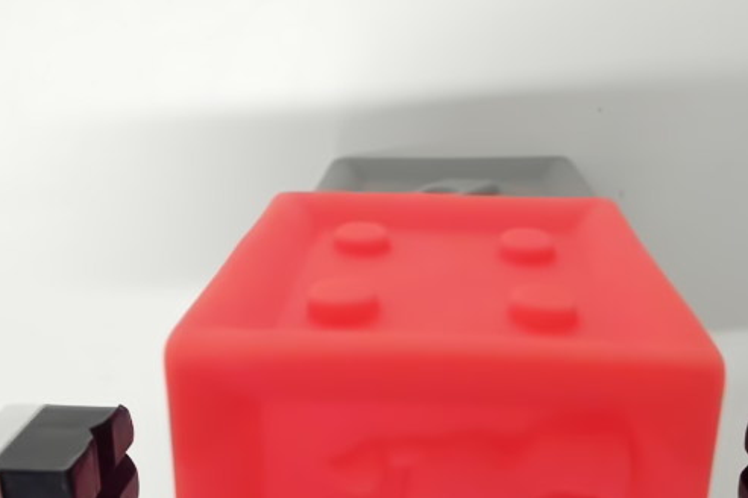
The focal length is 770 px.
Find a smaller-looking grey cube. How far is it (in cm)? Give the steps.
Pixel: (475, 176)
Edges: (323, 176), (581, 176)
Apparent size = 581 - 323 = 258 px
Real size ≈ 5.7 cm
Distance from the camera = focal length · real size / apparent size = 770 · 5.7 / 258 = 17.0 cm
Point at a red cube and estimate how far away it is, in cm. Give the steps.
Pixel: (434, 392)
Edges: (170, 391), (721, 391)
Apparent size = 721 - 170 = 551 px
Real size ≈ 5.4 cm
Distance from the camera = focal length · real size / apparent size = 770 · 5.4 / 551 = 7.5 cm
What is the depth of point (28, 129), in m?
0.17
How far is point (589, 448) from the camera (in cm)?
7.8
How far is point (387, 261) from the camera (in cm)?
10.0
